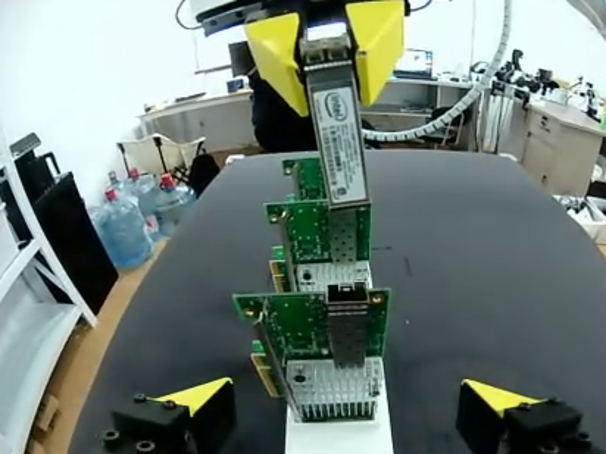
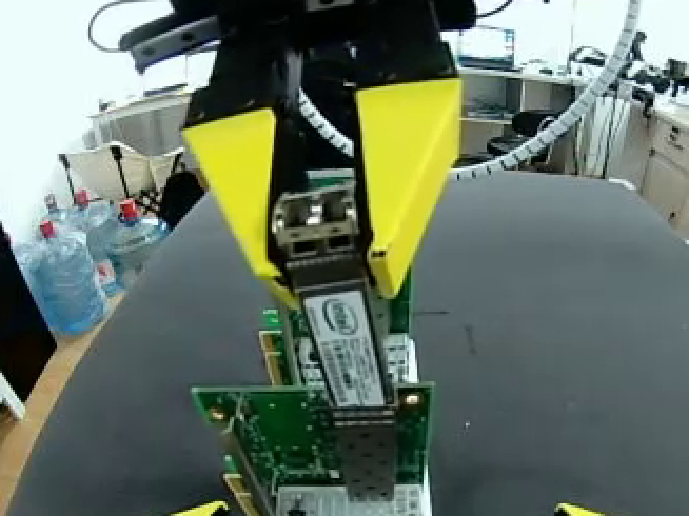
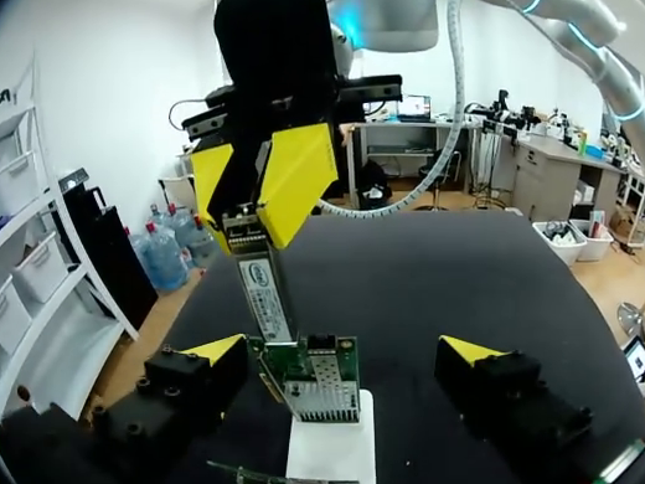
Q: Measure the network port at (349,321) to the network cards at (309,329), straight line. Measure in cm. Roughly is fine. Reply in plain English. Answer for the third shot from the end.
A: distance from the network port at (349,321) to the network cards at (309,329) is roughly 3 centimetres
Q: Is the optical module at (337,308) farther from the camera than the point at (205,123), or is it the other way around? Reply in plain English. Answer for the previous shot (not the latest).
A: Comparing how far the optical module at (337,308) and the point at (205,123) are from the camera, the farther is the point at (205,123).
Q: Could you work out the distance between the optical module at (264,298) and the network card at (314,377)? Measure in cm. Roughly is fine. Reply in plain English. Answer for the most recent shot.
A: The distance of the optical module at (264,298) from the network card at (314,377) is about 7 centimetres.
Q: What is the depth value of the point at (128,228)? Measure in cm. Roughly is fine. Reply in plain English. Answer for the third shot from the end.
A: The distance between the camera and the point at (128,228) comes out to 160 centimetres.
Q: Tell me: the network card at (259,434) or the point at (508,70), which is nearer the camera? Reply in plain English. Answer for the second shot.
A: In the depth comparison of the network card at (259,434) and the point at (508,70), the closer one is the network card at (259,434).
